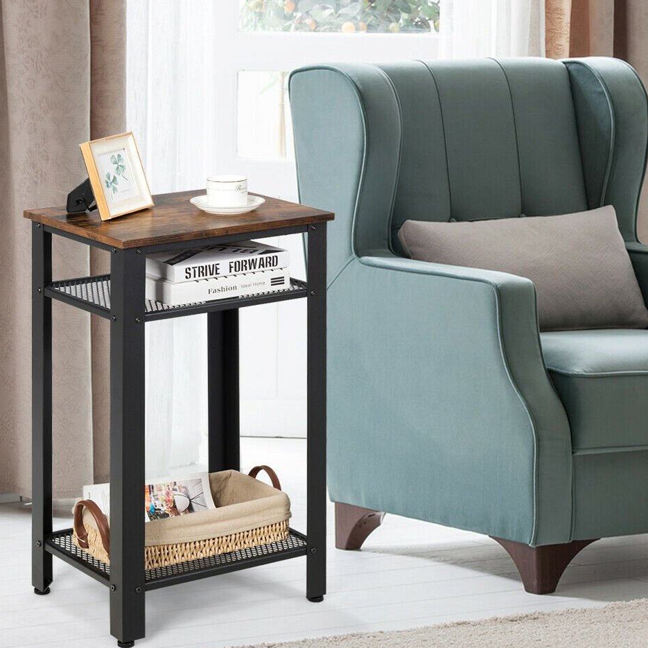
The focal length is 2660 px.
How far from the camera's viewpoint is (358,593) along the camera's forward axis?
505 centimetres

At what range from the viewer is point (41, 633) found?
15.4 feet

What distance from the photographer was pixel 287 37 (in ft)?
22.7

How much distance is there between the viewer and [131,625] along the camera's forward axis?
454cm

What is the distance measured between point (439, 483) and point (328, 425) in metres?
0.44

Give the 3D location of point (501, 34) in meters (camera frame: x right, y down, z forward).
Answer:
(0.45, -0.74, 6.78)

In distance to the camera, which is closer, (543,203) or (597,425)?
(597,425)

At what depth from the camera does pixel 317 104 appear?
5.38m

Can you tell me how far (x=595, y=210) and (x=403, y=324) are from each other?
2.86 ft

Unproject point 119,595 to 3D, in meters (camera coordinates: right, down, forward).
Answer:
(-0.35, 0.46, 4.52)

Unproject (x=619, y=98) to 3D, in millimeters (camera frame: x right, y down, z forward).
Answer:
(661, -505, 5927)

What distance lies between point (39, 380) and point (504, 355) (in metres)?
0.86

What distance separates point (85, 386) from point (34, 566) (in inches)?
36.5

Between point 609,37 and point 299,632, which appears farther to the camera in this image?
point 609,37

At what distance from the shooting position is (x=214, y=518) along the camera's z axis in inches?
188

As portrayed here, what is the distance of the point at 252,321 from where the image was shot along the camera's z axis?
7.17 m

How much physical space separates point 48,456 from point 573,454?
97 centimetres

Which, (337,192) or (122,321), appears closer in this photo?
(122,321)

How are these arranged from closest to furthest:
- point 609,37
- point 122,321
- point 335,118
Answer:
point 122,321, point 335,118, point 609,37

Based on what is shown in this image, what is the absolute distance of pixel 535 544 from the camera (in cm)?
487

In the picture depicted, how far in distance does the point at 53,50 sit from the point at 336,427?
1.04 meters

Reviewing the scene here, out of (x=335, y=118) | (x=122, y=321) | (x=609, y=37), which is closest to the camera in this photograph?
(x=122, y=321)

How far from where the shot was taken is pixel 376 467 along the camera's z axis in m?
5.33
